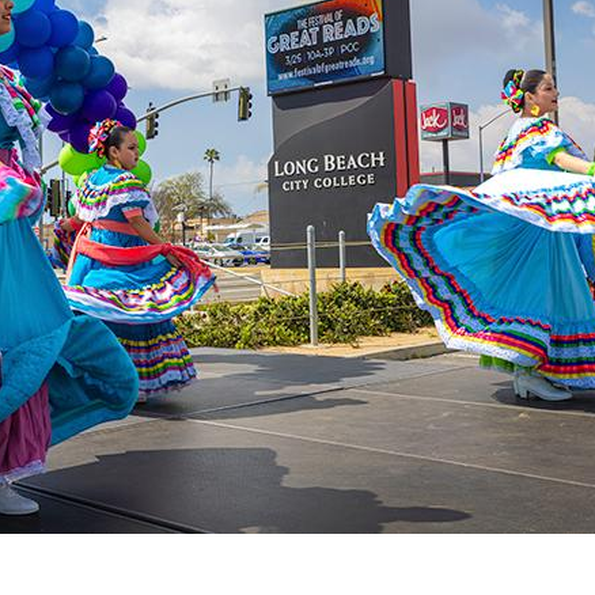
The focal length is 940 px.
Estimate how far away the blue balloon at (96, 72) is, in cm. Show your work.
Edge pixels: (98, 55), (98, 90)
Physical span ≈ 27.9 cm
Span in the image = 90 − 55 = 35 px
Distance from the camera = focal length × physical span / span in the image = 940 × 27.9 / 35 = 749.3 cm
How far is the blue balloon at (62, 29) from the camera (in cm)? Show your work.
Edge pixels: (60, 9), (60, 48)
Physical span ≈ 30.2 cm
Span in the image = 48 − 9 = 39 px
Distance from the camera = focal length × physical span / span in the image = 940 × 30.2 / 39 = 727.9 cm
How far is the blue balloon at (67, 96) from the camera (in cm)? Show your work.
Edge pixels: (49, 98), (84, 98)
Physical span ≈ 27.7 cm
Span in the image = 84 − 49 = 35 px
Distance from the camera = focal length × physical span / span in the image = 940 × 27.7 / 35 = 743.9 cm
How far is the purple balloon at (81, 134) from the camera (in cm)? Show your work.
Edge pixels: (82, 119), (77, 151)
Physical span ≈ 26.4 cm
Span in the image = √((82 − 77)² + (151 − 119)²) = 32 px
Distance from the camera = focal length × physical span / span in the image = 940 × 26.4 / 32 = 775.5 cm
